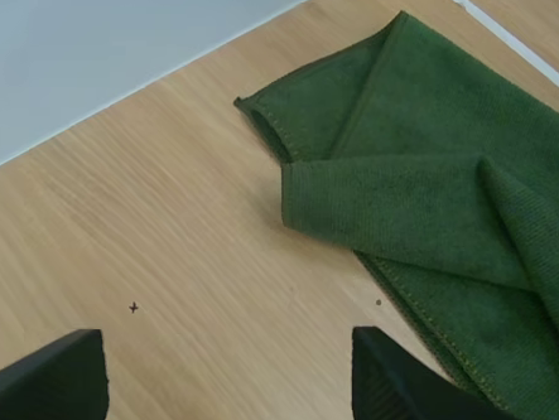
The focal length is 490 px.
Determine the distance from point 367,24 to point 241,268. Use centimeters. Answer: 21.5cm or so.
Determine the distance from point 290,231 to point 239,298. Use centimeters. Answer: 5.0cm or so.
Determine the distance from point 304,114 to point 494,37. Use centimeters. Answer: 18.0cm or so.
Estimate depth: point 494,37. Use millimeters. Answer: It's about 382mm away.
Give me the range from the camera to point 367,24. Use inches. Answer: Its depth is about 14.6in.
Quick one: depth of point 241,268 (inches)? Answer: Maybe 10.7in.
